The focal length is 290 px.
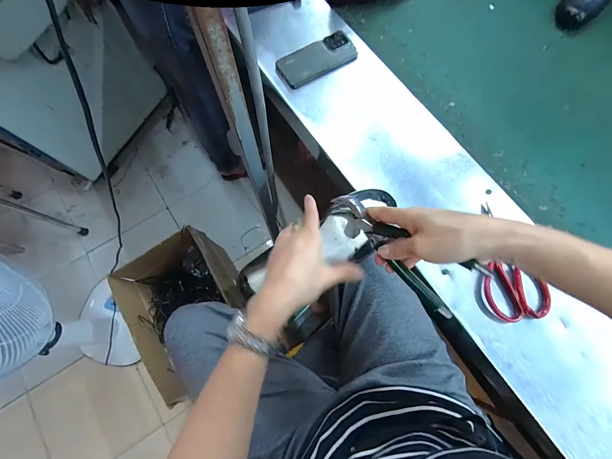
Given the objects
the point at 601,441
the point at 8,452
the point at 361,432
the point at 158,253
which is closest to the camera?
the point at 361,432

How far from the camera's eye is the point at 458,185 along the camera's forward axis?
0.54 meters

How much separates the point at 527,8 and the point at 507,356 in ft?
2.79

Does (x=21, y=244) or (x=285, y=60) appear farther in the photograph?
(x=21, y=244)

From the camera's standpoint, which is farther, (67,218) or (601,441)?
(67,218)

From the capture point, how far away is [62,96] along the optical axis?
3.375 feet

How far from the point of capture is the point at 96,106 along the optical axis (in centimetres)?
114.3

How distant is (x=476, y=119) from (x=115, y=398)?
1581 mm

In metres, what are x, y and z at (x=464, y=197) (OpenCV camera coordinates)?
(0.298, -0.060, 0.537)

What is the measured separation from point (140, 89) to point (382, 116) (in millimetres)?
1211

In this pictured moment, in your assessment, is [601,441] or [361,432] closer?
[361,432]

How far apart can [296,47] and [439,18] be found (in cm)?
36.5

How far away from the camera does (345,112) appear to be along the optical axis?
1.978 ft

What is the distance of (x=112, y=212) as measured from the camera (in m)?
1.40

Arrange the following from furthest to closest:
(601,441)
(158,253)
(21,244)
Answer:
(21,244) > (158,253) > (601,441)

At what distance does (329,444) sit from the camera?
370 mm

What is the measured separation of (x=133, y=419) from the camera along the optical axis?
116.9cm

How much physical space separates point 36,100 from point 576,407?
1.59 m

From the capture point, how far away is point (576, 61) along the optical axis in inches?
26.60

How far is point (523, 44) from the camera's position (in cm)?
69.2

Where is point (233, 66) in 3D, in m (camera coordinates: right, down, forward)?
(-0.092, -0.207, 0.363)

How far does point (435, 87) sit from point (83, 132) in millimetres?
1318

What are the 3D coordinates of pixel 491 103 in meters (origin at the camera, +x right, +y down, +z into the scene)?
(0.411, -0.280, 0.633)
